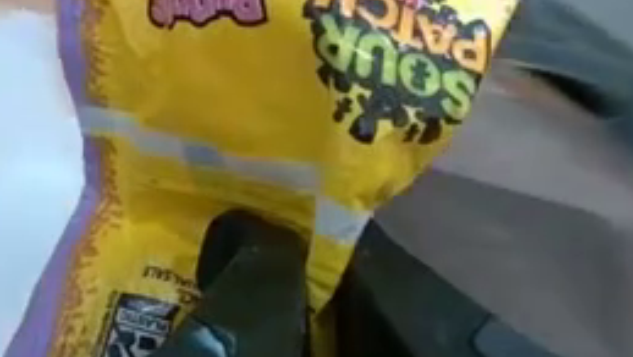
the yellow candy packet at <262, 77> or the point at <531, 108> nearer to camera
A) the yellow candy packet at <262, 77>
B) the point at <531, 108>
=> A
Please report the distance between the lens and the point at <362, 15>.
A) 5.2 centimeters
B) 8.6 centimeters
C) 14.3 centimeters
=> B
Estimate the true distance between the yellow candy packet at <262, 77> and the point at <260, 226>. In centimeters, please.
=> 1.9 centimeters
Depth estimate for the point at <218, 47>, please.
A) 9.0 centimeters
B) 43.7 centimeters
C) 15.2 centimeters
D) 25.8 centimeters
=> A
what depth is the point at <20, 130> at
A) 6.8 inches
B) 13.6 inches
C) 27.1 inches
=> B
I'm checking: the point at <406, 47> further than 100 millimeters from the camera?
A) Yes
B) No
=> B
